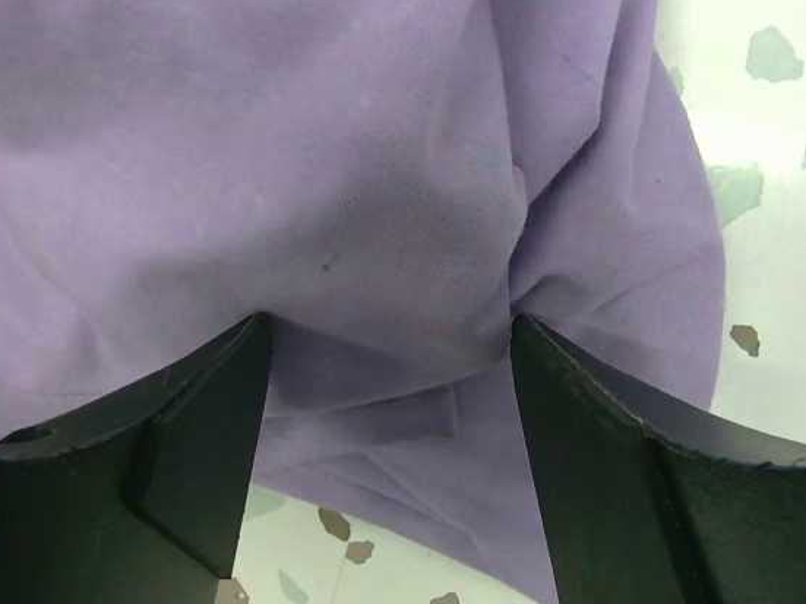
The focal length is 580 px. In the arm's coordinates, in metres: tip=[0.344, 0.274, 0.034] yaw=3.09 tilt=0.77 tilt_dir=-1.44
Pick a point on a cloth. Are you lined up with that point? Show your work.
Cloth: pixel (388, 127)
Spot straight below the gripper: (389, 331)
Error right in the picture: about 0.007 m
Error up in the picture: about 0.048 m
Picture right, in the arm's axes = (cos(yaw), sin(yaw)) = (cos(3.09), sin(3.09)) = (-0.999, 0.052)
Picture up, in the arm's axes = (-sin(yaw), cos(yaw)) = (-0.052, -0.999)
Move = error right * picture right + error up * picture up = 0.007 * (-0.999, 0.052) + 0.048 * (-0.052, -0.999) = (-0.009, -0.048) m
New position = tip + move = (0.344, 0.274) + (-0.009, -0.048) = (0.335, 0.226) m
Distance to move = sqrt((-0.009)^2 + (-0.048)^2) = 0.049 m
Lined up (within 0.02 m)? 0.049 >= 0.02, so no
